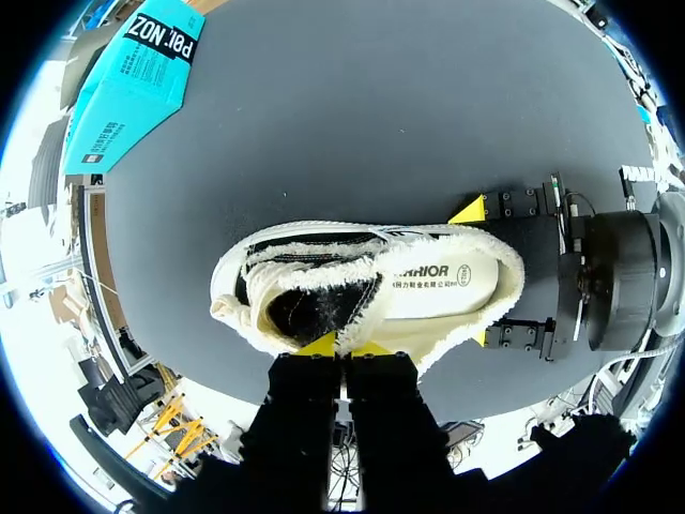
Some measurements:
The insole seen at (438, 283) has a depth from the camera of 0.160 meters.
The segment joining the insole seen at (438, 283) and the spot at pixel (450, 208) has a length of 0.064 meters.
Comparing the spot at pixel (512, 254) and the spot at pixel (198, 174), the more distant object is the spot at pixel (198, 174).
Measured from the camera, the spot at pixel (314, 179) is 0.192 meters away.
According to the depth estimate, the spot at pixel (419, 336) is 0.142 meters from the camera.
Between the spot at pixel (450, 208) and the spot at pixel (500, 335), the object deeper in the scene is the spot at pixel (450, 208).
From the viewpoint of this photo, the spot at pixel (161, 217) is 0.243 meters away.
